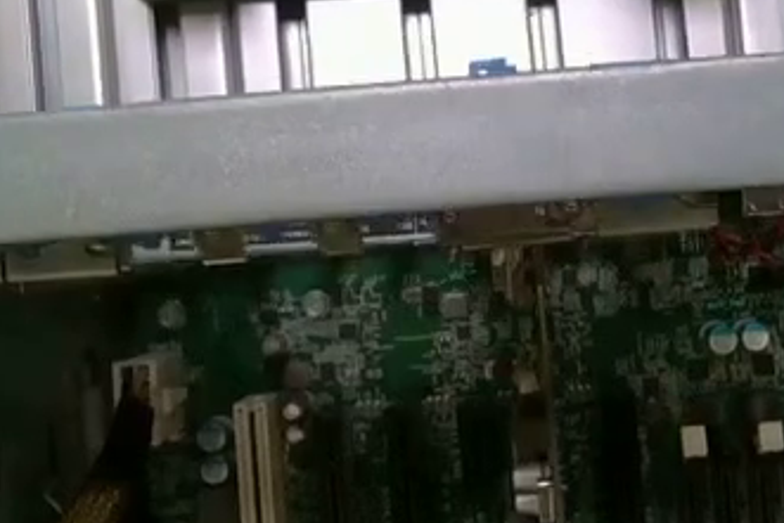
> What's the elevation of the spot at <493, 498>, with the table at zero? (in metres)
around 0.018 m
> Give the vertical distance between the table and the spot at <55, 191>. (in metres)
around 0.173 m
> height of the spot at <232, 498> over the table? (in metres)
around 0.022 m
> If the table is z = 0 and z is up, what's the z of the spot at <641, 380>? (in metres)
around 0.019 m
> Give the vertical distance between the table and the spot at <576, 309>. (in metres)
around 0.019 m
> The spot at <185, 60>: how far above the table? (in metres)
around 0.000 m
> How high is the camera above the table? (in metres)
around 0.289 m
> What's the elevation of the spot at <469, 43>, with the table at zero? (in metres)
around 0.000 m
